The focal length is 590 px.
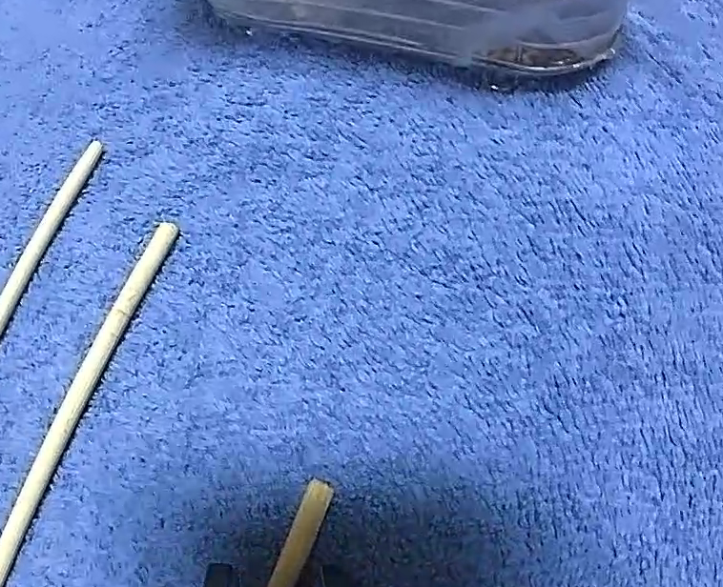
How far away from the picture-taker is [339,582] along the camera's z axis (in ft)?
0.331

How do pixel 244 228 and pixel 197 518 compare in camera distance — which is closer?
pixel 197 518

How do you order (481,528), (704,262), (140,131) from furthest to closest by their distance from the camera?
(140,131), (704,262), (481,528)

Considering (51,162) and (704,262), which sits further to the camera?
(51,162)

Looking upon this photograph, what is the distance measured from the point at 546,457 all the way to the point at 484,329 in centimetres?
3.2

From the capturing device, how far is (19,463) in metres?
0.126

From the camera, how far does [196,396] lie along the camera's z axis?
130mm

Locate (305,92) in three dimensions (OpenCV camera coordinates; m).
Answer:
(-0.014, -0.060, 0.167)

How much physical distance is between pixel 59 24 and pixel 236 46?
90 mm

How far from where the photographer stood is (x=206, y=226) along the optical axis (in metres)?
0.150

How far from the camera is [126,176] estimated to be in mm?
161

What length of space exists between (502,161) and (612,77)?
5.5 centimetres

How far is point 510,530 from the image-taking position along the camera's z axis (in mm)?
112

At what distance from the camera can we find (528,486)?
11.6 cm

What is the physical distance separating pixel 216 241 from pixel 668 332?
0.114 metres

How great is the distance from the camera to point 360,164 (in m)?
0.154

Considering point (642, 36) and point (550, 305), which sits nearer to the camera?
point (550, 305)

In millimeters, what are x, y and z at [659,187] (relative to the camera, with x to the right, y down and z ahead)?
(81, -33, 145)

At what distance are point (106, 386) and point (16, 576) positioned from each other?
0.177 ft

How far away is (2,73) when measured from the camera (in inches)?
7.75

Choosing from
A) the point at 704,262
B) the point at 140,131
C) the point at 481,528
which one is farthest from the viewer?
the point at 140,131

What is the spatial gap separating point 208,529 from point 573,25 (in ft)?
0.506

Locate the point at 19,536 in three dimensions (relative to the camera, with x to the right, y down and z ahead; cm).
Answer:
(-8.3, 5.6, 11.6)
